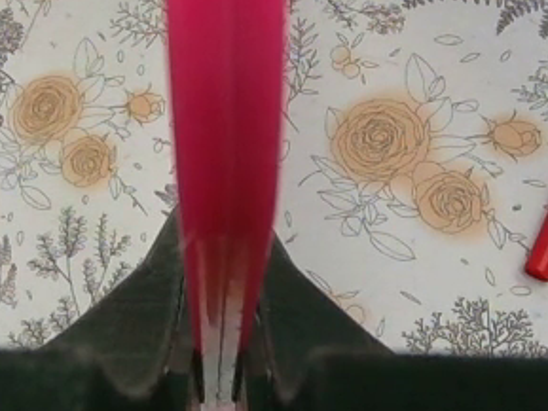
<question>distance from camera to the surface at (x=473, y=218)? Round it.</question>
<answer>Around 31 cm.</answer>
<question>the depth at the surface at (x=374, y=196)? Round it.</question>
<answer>Approximately 32 cm.</answer>
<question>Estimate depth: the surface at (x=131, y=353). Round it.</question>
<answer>I'd say 8 cm.</answer>
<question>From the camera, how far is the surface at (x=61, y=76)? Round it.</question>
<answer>Looks like 38 cm.</answer>
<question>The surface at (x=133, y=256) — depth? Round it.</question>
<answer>The depth is 34 cm.</answer>
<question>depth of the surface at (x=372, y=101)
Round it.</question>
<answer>Around 34 cm.</answer>
